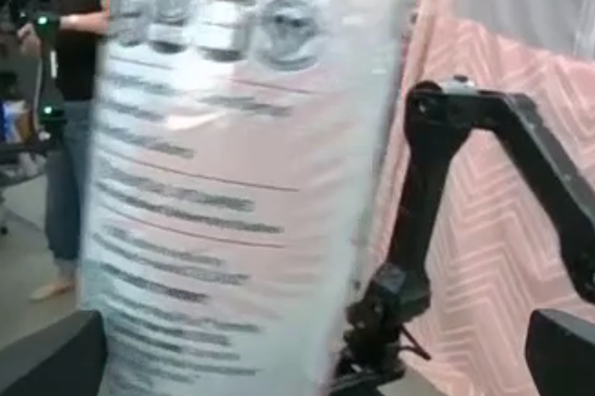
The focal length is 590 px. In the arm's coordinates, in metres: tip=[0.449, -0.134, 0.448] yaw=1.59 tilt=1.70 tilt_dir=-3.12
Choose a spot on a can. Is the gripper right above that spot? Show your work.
Can: at (240, 212)
Going straight down, the gripper lands at: (316, 337)
Gap right in the picture ~ -0.015 m
Gap up in the picture ~ -0.003 m
Picture right, in the arm's axes = (cos(yaw), sin(yaw)) = (cos(1.59), sin(1.59)) = (-0.019, 1.000)
Picture up, in the arm's axes = (-sin(yaw), cos(yaw)) = (-1.000, -0.019)
Move = gap right * picture right + gap up * picture up = -0.015 * (-0.019, 1.000) + (-0.003) * (-1.000, -0.019) = (0.003, -0.015) m
Target = tip + move = (0.449, -0.134) + (0.003, -0.015) = (0.452, -0.149) m
Length of the move = sqrt(0.003**2 + (-0.015)**2) = 0.015 m
Lined up (within 0.02 m)? 0.015 < 0.02, so yes
